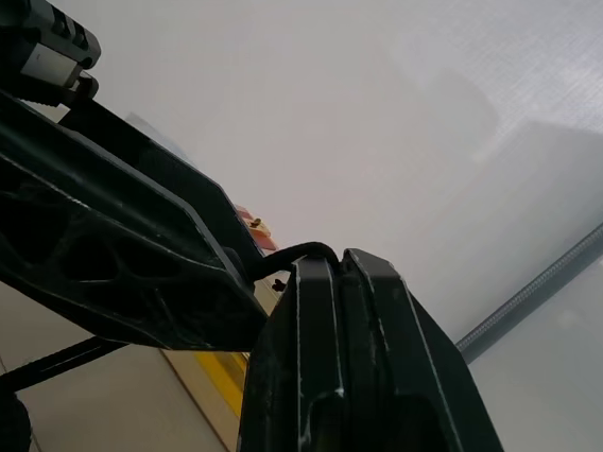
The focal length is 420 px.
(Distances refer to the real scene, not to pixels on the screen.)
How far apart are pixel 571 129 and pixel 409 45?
267mm

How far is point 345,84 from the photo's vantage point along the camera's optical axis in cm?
62.0

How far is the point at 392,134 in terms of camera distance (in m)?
0.635

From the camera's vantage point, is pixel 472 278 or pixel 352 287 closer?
pixel 352 287

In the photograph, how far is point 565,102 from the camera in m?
0.605

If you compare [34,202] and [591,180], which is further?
[591,180]

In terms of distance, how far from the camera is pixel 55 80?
0.335ft

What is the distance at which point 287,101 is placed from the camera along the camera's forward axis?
0.632 metres

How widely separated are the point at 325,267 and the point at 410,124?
596 millimetres

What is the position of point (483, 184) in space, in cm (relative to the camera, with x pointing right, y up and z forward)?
(27.7, 6.4, 64.6)

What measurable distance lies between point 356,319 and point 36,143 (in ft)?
0.188

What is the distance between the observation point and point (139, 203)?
2.67 inches

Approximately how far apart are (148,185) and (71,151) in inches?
0.50

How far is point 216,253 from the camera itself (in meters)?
0.075

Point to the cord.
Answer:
[294, 250]

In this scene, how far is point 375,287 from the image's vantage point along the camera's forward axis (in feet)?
0.236

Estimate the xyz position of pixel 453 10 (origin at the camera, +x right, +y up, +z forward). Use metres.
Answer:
(0.213, 0.302, 0.584)
